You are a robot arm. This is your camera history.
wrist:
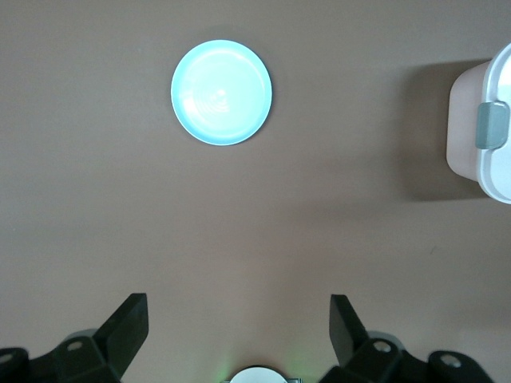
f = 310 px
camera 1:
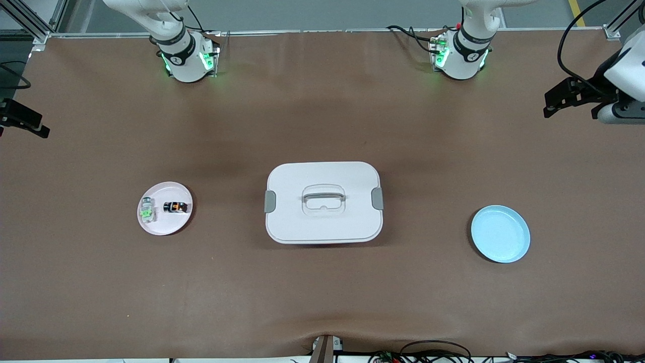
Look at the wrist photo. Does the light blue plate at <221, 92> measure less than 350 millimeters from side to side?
yes
